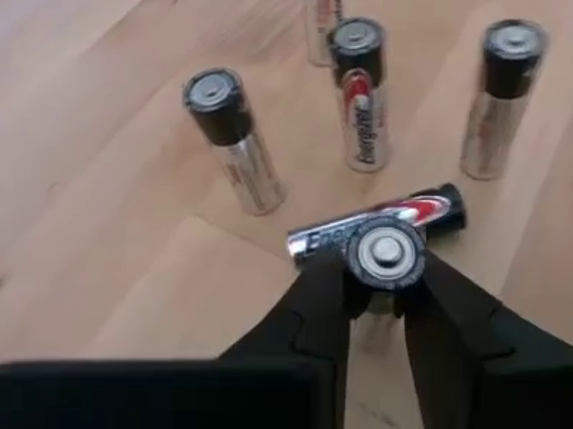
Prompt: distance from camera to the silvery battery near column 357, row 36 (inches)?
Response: 4.5 in.

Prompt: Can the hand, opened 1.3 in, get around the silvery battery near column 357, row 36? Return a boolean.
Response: True

